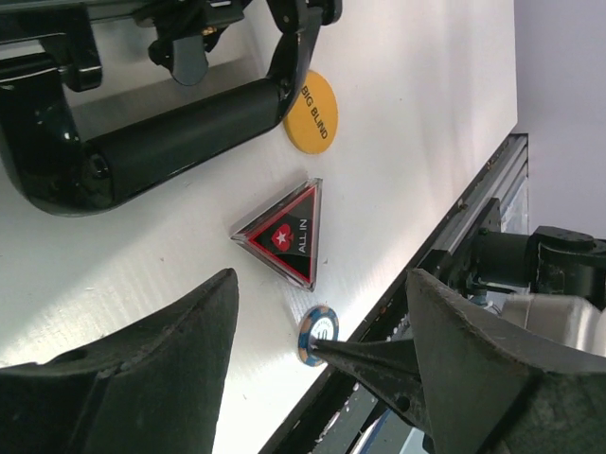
pixel [477, 133] vs the case handle located at [179, 137] closest: the case handle located at [179, 137]
pixel [412, 310] vs pixel [530, 433] closest: pixel [530, 433]
pixel [496, 304] vs pixel [472, 377] closest: pixel [472, 377]
pixel [96, 331] vs pixel [569, 425] closest: pixel [569, 425]
